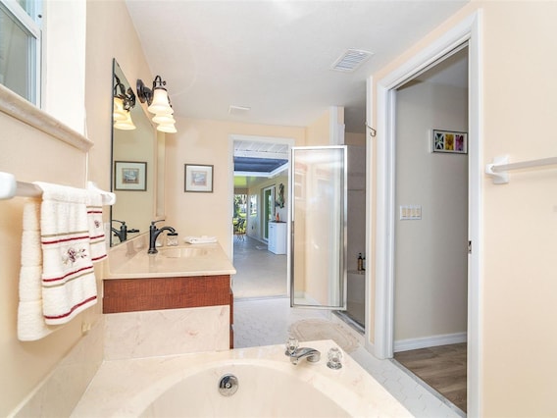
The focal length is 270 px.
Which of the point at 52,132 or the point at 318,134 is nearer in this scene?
the point at 52,132

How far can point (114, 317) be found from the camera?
3.93 ft

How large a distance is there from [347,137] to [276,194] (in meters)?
5.03

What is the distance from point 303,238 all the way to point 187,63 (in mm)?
2409

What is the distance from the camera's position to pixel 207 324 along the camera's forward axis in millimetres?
1290

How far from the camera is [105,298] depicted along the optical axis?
1190mm

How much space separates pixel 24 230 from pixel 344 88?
274 centimetres

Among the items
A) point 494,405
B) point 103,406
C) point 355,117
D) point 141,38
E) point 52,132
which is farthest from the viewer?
point 355,117

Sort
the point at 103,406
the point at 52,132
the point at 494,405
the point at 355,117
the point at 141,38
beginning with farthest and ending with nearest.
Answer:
the point at 355,117
the point at 141,38
the point at 494,405
the point at 103,406
the point at 52,132

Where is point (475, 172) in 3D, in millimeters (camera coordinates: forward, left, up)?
(1529, -1096, 205)

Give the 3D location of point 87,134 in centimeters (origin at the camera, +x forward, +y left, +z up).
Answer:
(105, 75, 29)

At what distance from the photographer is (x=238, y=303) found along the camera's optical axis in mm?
3578

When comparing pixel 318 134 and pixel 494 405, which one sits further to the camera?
pixel 318 134

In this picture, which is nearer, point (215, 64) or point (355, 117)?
point (215, 64)

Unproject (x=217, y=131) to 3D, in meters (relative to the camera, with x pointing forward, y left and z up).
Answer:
(3.60, 0.82, 1.03)

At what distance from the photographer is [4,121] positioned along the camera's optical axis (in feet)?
1.92

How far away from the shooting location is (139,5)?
60.7 inches

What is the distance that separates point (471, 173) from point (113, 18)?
207 centimetres

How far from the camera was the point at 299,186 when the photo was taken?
3.41 metres

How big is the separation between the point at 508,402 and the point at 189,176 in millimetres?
3415

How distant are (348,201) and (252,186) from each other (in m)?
8.94

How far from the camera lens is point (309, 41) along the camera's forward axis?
1.90m

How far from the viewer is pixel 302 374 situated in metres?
1.16
